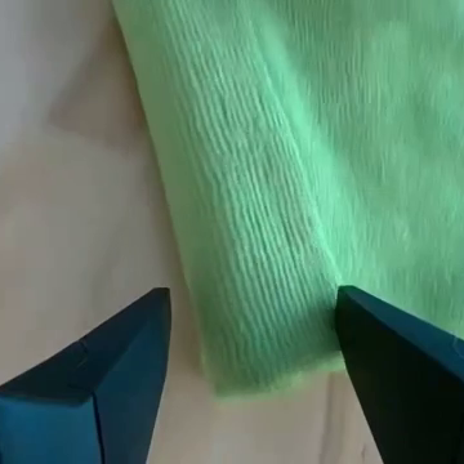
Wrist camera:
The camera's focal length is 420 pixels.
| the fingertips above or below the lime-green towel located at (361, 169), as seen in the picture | below |
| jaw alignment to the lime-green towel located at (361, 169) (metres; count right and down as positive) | [0.04, -0.02] |
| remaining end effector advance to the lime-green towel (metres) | 0.06 |
